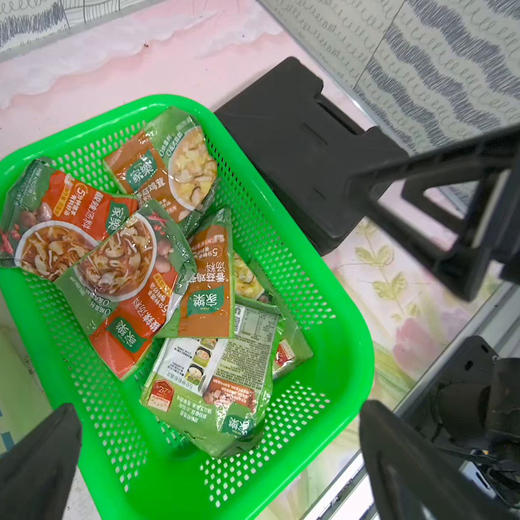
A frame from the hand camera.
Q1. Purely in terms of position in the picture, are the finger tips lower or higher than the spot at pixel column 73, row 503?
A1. higher

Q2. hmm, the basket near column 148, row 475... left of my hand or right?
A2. left

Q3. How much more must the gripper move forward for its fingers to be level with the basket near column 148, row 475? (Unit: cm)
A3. 8.9

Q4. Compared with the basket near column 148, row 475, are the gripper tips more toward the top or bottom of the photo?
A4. top

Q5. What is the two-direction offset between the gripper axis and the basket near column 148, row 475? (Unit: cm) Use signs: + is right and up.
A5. (-6.5, -20.0)

